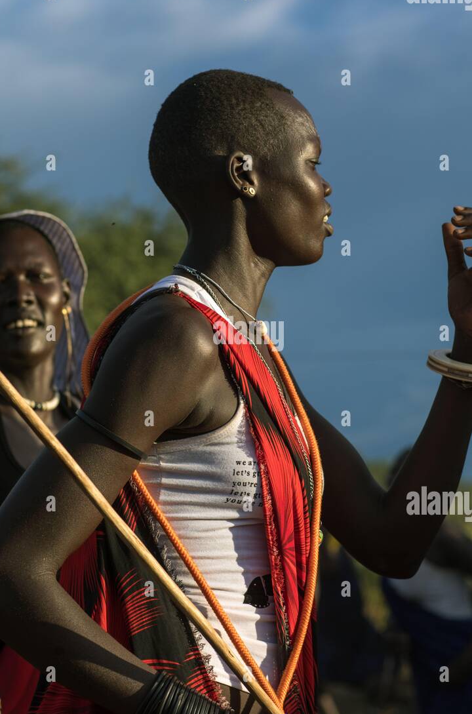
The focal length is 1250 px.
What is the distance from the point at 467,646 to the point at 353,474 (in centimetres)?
432

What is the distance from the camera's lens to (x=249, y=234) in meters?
2.53

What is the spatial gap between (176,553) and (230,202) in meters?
0.71

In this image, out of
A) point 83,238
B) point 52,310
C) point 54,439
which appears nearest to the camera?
point 54,439

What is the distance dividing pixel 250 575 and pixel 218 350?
0.43 meters

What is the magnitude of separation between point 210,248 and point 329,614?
26.5ft

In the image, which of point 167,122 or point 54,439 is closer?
point 54,439

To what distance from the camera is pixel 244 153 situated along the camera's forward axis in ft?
8.17

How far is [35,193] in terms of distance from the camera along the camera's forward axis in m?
19.8

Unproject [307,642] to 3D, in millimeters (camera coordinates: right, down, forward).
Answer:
(138, 553, 2423)

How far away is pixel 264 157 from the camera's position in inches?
98.3

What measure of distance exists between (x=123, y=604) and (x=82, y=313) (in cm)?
273

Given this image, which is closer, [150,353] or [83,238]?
[150,353]

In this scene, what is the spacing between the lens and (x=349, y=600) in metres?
10.5

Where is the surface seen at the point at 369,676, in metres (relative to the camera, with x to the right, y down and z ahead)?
(1.09, 2.60, 10.16)

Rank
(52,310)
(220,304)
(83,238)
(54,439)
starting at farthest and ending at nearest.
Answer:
1. (83,238)
2. (52,310)
3. (220,304)
4. (54,439)

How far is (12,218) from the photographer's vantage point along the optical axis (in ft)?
15.3

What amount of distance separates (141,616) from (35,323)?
250 cm

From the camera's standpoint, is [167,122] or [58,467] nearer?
[58,467]

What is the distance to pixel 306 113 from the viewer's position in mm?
2558

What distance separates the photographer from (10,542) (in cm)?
206

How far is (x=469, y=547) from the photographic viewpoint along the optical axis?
6728mm

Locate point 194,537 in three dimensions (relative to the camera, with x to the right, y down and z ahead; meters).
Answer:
(-0.08, 0.33, 2.27)
